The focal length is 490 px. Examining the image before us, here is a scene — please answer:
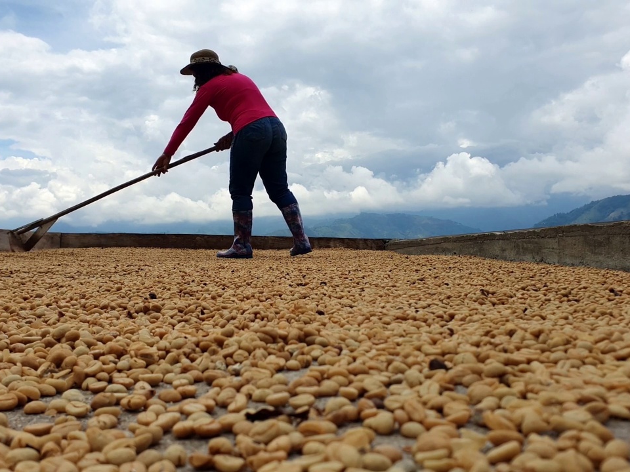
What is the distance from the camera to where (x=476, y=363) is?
134cm

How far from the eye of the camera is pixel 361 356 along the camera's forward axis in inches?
57.4

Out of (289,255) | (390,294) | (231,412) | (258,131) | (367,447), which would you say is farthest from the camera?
(289,255)

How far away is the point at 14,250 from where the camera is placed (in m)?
6.32

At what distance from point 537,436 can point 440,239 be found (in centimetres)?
583

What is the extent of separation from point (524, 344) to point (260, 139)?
3751 millimetres

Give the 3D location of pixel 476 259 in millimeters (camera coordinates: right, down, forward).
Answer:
(1671, 242, 5200)

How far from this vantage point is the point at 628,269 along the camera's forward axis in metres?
3.78

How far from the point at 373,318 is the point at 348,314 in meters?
0.15

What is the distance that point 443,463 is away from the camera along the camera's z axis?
2.97ft

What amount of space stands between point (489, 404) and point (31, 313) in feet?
6.68

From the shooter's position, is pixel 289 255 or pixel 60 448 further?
pixel 289 255

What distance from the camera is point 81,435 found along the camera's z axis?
1.11m

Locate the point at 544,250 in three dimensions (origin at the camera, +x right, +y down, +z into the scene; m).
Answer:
(2.10, 0.13, 4.61)

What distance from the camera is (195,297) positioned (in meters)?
2.60

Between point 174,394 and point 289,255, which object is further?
point 289,255

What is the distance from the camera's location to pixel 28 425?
4.00ft

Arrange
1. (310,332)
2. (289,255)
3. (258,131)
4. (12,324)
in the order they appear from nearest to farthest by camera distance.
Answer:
(310,332) < (12,324) < (258,131) < (289,255)

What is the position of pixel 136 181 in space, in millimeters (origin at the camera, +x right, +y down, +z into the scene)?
(-2186, -669, 5949)

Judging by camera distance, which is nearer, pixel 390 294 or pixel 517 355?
pixel 517 355

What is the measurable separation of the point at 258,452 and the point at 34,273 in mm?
3562

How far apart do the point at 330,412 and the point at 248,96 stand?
4340mm

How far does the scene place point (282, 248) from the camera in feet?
27.9
